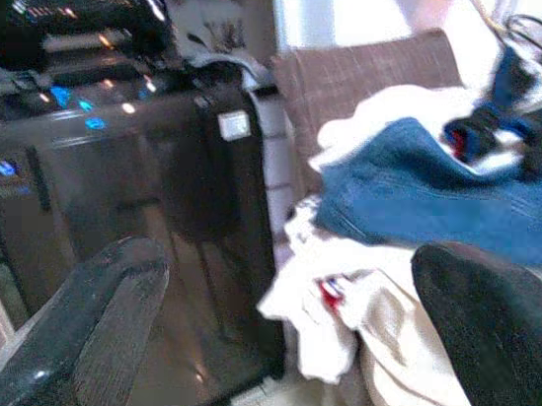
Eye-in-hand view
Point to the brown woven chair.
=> (357, 72)
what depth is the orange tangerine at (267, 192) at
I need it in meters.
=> Not in frame.
